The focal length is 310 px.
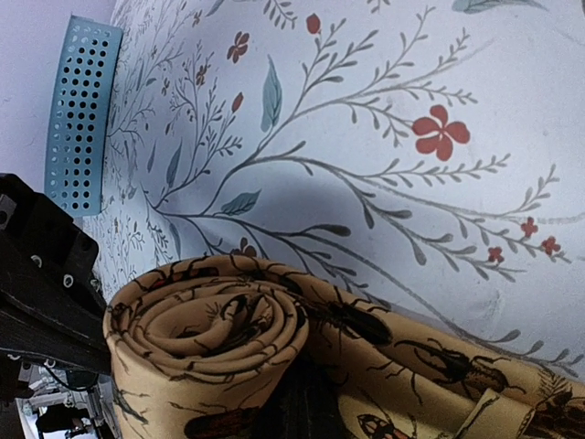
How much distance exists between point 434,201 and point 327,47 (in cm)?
6.1

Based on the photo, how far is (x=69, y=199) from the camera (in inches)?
13.33

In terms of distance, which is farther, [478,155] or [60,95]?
[60,95]

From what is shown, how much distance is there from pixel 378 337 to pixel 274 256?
1.96 inches

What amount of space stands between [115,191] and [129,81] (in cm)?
12.0

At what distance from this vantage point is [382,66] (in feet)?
0.259

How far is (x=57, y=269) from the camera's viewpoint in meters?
0.113

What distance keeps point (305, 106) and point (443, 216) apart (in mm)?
58

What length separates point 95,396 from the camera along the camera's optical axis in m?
0.928

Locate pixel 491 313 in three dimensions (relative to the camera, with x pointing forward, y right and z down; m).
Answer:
(0.060, 0.046, 0.022)

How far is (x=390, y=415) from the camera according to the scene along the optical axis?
6.7cm

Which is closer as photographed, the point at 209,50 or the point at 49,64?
the point at 209,50

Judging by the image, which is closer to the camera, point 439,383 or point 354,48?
point 439,383

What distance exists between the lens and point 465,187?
65 mm

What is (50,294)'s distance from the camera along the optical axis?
8.0 cm

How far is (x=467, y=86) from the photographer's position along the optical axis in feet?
0.205

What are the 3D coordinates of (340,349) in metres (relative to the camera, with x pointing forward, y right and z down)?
(0.081, 0.013, 0.037)
